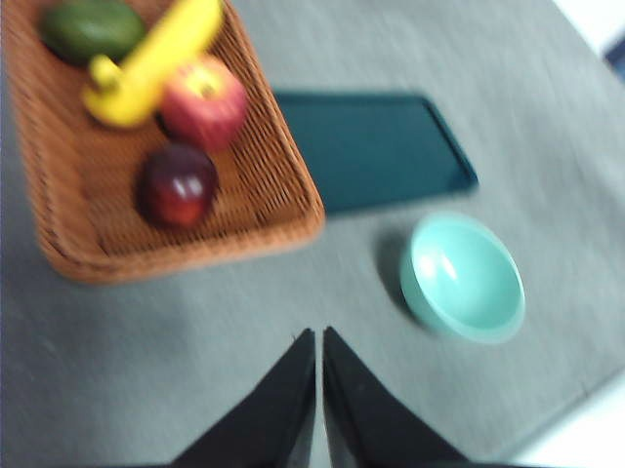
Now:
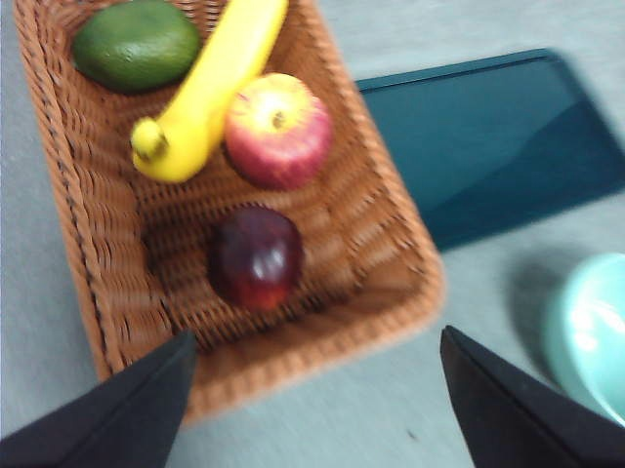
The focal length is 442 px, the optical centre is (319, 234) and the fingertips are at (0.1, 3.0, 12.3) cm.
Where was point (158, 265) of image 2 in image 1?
[92, 195]
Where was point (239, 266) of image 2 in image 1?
[166, 182]
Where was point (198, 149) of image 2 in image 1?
[139, 104]
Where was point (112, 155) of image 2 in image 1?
[63, 107]
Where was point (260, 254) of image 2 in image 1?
[184, 176]
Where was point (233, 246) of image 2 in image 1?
[162, 167]
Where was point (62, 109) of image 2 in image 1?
[30, 58]
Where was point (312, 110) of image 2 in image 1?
[234, 87]
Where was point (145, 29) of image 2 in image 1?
[104, 14]
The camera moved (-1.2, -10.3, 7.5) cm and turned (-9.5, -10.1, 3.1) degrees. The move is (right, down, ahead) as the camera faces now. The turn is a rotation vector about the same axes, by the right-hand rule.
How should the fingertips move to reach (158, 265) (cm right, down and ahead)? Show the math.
In image 1: (92, 195)
Lens distortion: small
Without the rotation = (92, 195) rotated by (9.5, 10.1, -3.1) degrees = (175, 135)
Shift in y = 135 - 265 = -130 px
Pixels from centre = 135 - 234 = -99 px
Depth = (focal length × move down - pixels from centre × move ahead) / shift = (442 × (-10.3) - (-99) × 7.5) / (-130) = (-4552.6 - (-742.5)) / (-130) = -3810.1 / (-130) = 29.3 cm
Right of the camera = (x - centre x) × depth / focal length = (158 - 319) × 29.3 / 442 = -10.7 cm
Down from the camera = (y - centre y) × depth / focal length = (265 - 234) × 29.3 / 442 = 2.1 cm
From the fingertips = (right, down, depth) - fingertips = (-10.7, 2.1, 29.3) - (0.1, 3.0, 12.3) = (-10.8, -0.9, 17.0) cm
Between the fingers? no
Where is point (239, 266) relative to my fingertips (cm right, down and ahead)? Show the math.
In image 1: (166, 182)
Lens distortion: small
Without the rotation = (166, 182) rotated by (9.5, 10.1, -3.1) degrees = (241, 116)
Shift in y = 116 - 266 = -150 px
Pixels from centre = 116 - 234 = -118 px
Depth = (focal length × move down - pixels from centre × move ahead) / shift = (442 × (-10.3) - (-118) × 7.5) / (-150) = (-4552.6 - (-885)) / (-150) = -3667.6 / (-150) = 24.5 cm
Right of the camera = (x - centre x) × depth / focal length = (239 - 319) × 24.5 / 442 = -4.4 cm
Down from the camera = (y - centre y) × depth / focal length = (266 - 234) × 24.5 / 442 = 1.8 cm
From the fingertips = (right, down, depth) - fingertips = (-4.4, 1.8, 24.5) - (0.1, 3.0, 12.3) = (-4.5, -1.2, 12.2) cm
Between the fingers? no
